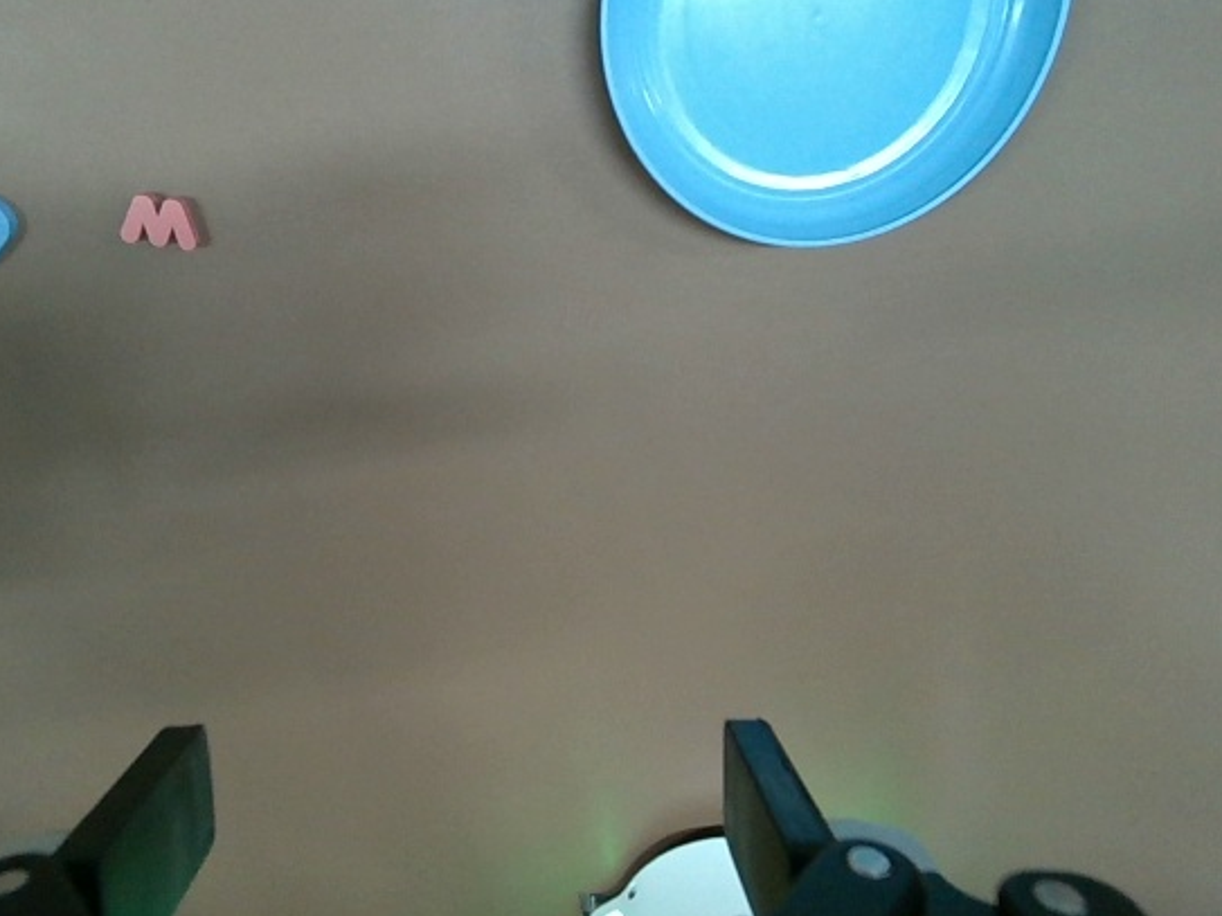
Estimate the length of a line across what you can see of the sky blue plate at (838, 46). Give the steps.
True size: about 19.2 cm
Opposite edges: (601, 60), (1054, 60)
Size in pixels = 1054 - 601 = 453 px
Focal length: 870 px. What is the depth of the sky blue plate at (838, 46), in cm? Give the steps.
Depth = focal length * true size / size in pixels = 870 * 19.2 / 453 = 36.9 cm
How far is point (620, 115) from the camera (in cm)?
37.6
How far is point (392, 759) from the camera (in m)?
0.565
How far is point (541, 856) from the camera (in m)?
0.602
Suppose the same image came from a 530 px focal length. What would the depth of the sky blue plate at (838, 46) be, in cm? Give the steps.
Depth = focal length * true size / size in pixels = 530 * 19.2 / 453 = 22.5 cm
